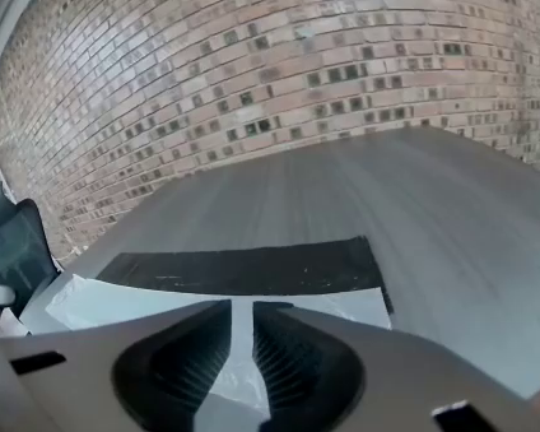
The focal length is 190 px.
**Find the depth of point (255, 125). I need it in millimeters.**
roughly 694 millimeters

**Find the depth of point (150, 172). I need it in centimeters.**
roughly 83.1 centimeters

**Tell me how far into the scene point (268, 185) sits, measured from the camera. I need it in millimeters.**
roughly 472 millimeters

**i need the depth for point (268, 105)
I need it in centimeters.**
roughly 65.1 centimeters

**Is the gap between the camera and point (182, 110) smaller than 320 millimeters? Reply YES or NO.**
NO

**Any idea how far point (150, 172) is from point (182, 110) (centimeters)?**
roughly 36.6 centimeters

